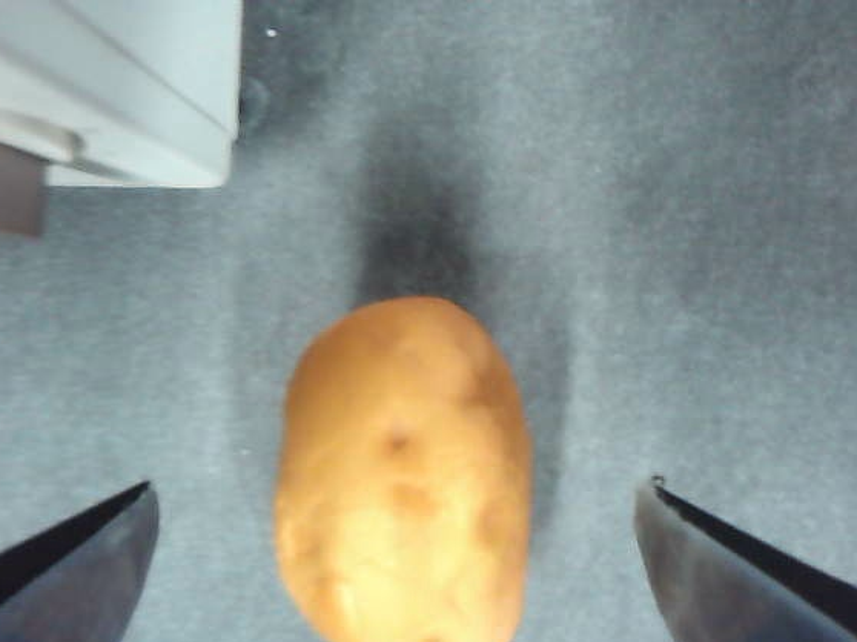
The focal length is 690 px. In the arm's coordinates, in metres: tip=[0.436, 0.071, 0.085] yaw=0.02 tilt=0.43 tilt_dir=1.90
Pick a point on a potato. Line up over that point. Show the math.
Potato: pixel (407, 484)
Where the gripper would land: (413, 489)
Gap right in the picture ≈ -0.001 m
Gap up in the picture ≈ 0.001 m
Picture right, in the arm's axes = (cos(yaw), sin(yaw)) = (cos(0.02), sin(0.02)) = (1.000, 0.020)
Picture up, in the arm's axes = (-sin(yaw), cos(yaw)) = (-0.020, 1.000)
Move = gap right × picture right + gap up × picture up = -0.001 × (1.000, 0.020) + 0.001 × (-0.020, 1.000) = (-0.001, 0.001) m
Target = tip + move = (0.436, 0.071) + (-0.001, 0.001) = (0.435, 0.072) m
Distance to move = √((-0.001)² + 0.001²) = 0.001 m
Already lined up (within 0.02 m)? 0.001 < 0.02, so yes
